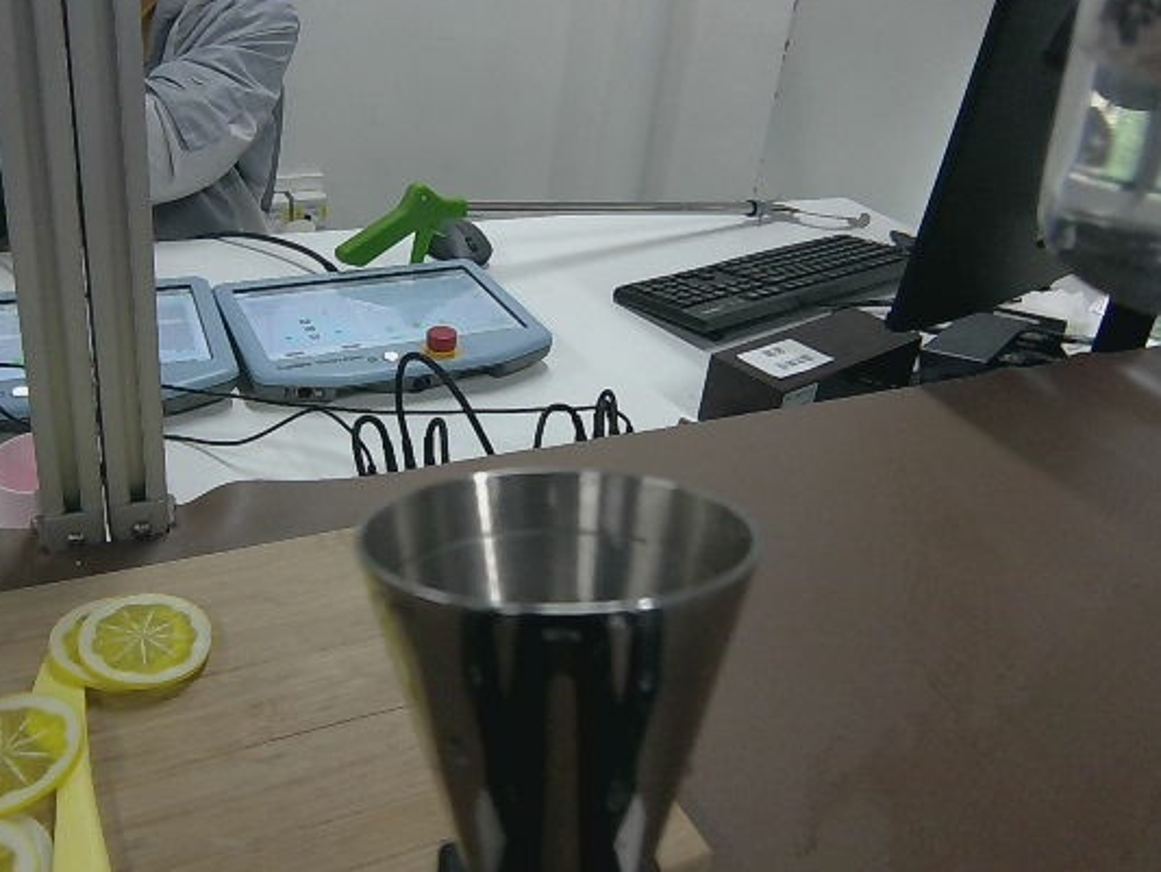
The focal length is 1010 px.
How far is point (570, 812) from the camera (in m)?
0.102
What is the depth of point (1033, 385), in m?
0.828
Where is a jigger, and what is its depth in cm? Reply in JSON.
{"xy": [555, 609], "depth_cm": 9.2}
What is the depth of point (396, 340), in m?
0.974
